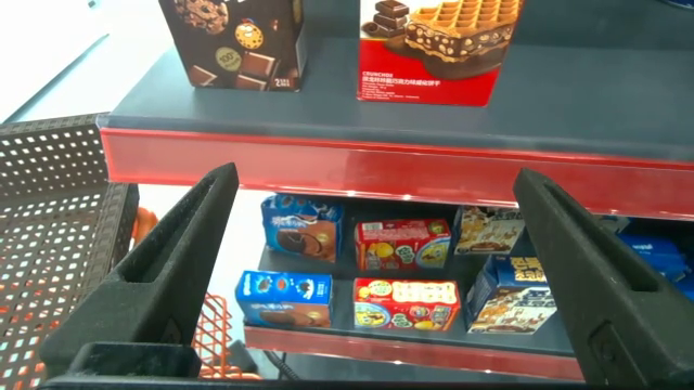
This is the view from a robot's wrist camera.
### Along the viewing direction, how far away is the point at (646,312)? Measure in mm. Return JSON.
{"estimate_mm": 72}

### Is the point at (177,116) out past 100 millimetres from the camera? Return JSON.
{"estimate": true}

### how far between the point at (483,285) and the point at (281,100)
Measure in mm. Return JSON.
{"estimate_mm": 377}

